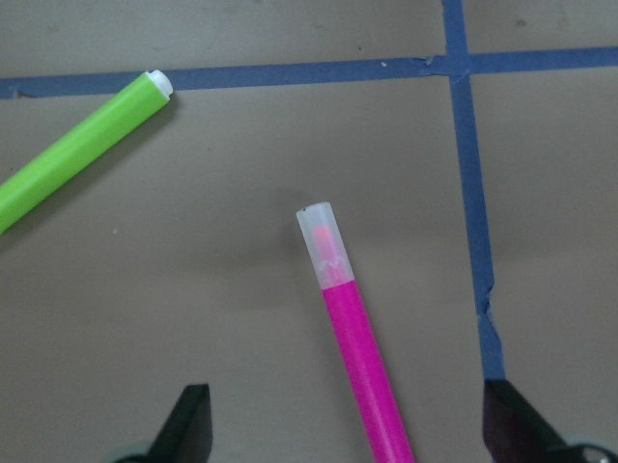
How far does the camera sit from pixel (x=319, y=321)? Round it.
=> 0.20 metres
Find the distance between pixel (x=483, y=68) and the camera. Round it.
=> 0.21 metres
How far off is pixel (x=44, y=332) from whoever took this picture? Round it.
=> 0.19 metres
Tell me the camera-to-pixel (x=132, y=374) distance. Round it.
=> 0.19 metres
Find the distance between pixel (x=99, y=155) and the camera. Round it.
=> 0.20 metres
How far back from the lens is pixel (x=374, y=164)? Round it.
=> 0.21 metres
